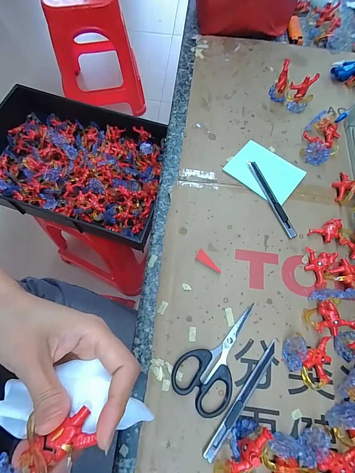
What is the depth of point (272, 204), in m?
0.35
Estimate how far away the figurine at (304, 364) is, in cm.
27.6
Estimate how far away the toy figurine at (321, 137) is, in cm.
38.8
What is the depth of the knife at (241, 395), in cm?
27.0
